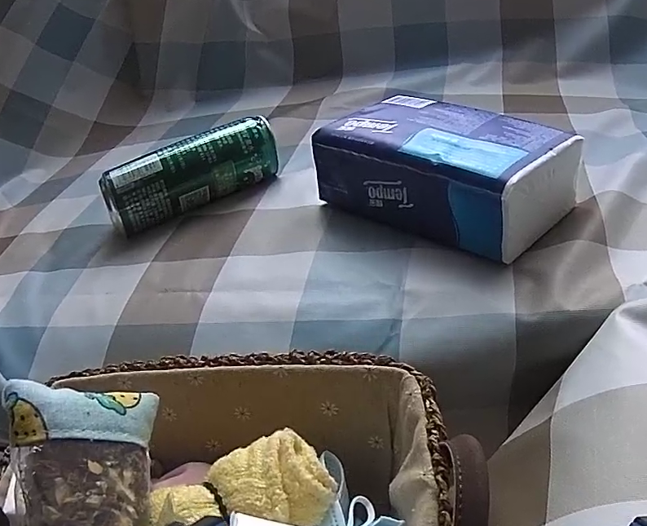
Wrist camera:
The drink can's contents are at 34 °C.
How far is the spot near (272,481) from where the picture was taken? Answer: 24.7 centimeters
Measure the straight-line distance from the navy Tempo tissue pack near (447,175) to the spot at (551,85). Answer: 35.2 centimeters
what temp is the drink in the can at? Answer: The drink is at 34 °C.
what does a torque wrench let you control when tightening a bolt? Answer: How much torque is applied
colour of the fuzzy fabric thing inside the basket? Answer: Yellow
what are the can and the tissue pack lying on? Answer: A cloth-covered seat or bed
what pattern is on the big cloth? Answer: Checked
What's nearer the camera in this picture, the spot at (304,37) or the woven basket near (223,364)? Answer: the woven basket near (223,364)
